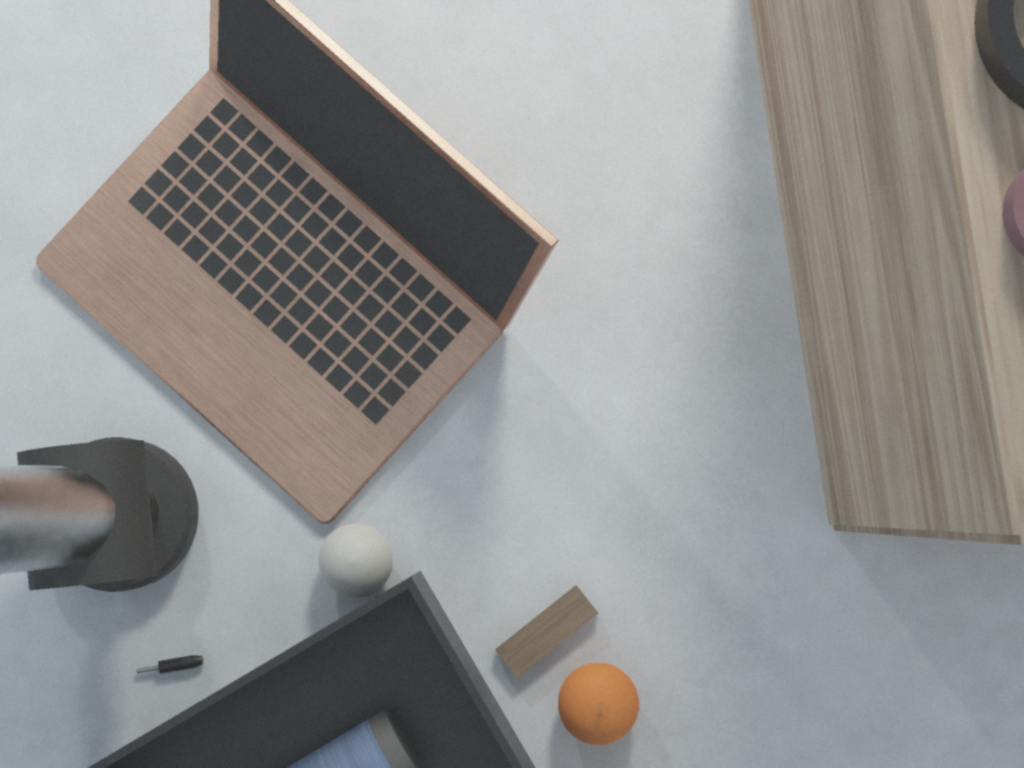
The z-distance from the camera to the laptop @ x=300, y=256 is 1.33 metres.
In this image, the depth of the block @ x=546, y=631 is roughly 1.30 metres.
Of point x=817, y=96 and point x=394, y=276, the lower depth value goes to point x=817, y=96.
Straight-line distance, the laptop @ x=300, y=256 to the plug @ x=174, y=664: 0.33 metres.
Going straight from point x=38, y=678 to the block @ x=546, y=631 covers 0.40 metres.
The distance from the camera to the ball @ x=355, y=560 comes out to 1.26 metres.
Looking through the camera, the plug @ x=174, y=664 is about 1.30 metres away.
In this image, the depth of point x=225, y=417 is roughly 1.32 metres.
